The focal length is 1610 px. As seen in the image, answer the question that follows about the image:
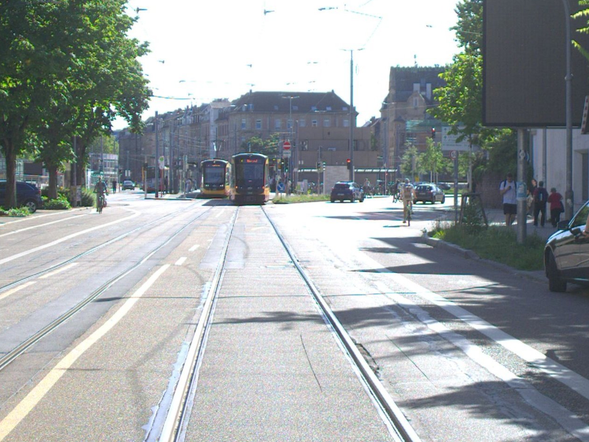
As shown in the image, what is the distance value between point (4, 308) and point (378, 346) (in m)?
5.92

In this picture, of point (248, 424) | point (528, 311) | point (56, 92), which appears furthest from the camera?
point (56, 92)

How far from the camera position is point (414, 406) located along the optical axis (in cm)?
1087

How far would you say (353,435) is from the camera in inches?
378

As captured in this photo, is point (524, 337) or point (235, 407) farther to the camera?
point (524, 337)

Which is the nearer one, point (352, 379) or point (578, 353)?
point (352, 379)

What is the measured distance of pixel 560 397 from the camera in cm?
1108

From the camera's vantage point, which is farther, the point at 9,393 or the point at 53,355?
the point at 53,355

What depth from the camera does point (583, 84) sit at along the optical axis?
36.1 meters

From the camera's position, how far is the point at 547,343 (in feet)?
49.4

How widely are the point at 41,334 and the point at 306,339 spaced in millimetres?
2629

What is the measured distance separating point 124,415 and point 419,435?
1.93m

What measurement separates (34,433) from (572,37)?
2817cm

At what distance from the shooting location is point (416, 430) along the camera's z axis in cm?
992

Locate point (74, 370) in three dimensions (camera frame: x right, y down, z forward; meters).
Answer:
(-1.75, 1.19, 12.77)

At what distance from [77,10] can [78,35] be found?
3.32ft

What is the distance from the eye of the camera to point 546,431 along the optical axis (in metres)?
9.64

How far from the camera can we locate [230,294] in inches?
845

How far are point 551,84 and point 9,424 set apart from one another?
90.4 feet

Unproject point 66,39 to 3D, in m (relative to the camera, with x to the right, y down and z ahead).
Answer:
(-7.70, -6.11, 54.20)

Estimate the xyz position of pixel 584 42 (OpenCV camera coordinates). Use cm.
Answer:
(649, -397, 3604)

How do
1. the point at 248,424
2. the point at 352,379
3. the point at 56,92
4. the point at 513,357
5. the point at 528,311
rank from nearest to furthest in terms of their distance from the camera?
the point at 248,424
the point at 352,379
the point at 513,357
the point at 528,311
the point at 56,92

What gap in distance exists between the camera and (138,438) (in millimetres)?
9595
